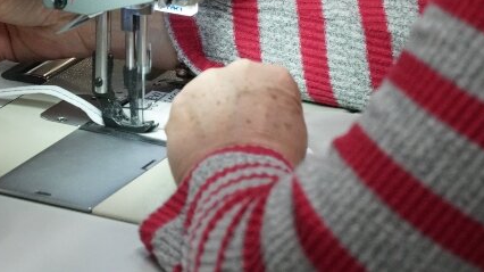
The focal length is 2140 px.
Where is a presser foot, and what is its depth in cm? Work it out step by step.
Pixel: (122, 117)
Endpoints: (96, 97), (152, 131)
Span in pixels = sqrt((152 - 96)^2 + (131 - 97)^2) = 66 px
Real span ≈ 4.5 cm
Distance = focal length * real span / span in pixels = 2140 * 4.5 / 66 = 145.9 cm
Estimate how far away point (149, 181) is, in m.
1.40
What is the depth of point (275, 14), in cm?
155.8
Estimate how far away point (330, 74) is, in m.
1.53
